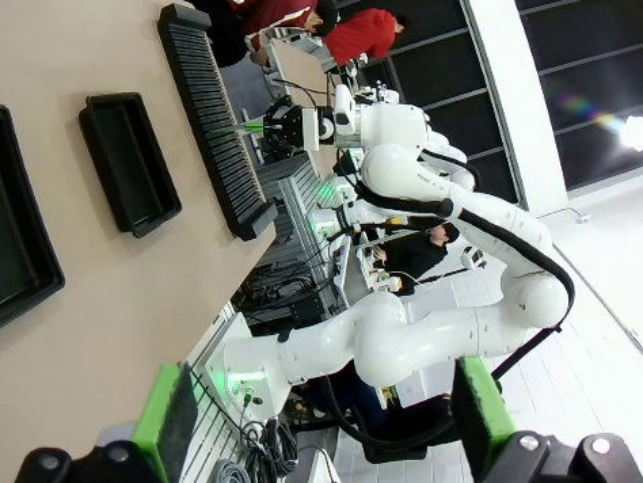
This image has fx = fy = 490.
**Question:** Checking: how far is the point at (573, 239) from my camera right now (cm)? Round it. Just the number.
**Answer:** 409

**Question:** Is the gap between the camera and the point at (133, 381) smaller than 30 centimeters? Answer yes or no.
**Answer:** no

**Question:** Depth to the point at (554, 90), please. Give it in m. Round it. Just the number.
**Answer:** 4.43

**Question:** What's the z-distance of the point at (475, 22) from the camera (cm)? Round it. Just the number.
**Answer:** 433

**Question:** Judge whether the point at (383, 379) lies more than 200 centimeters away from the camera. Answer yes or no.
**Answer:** no

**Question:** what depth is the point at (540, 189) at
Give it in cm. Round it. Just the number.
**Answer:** 474

